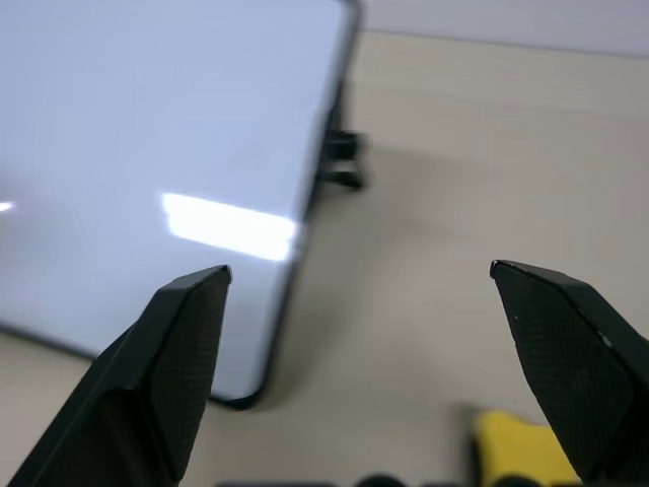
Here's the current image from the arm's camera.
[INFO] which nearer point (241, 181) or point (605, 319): Point (605, 319)
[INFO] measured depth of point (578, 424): 0.071 m
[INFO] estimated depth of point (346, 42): 0.202 m
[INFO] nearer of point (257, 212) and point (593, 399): Point (593, 399)
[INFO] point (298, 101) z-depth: 0.202 m
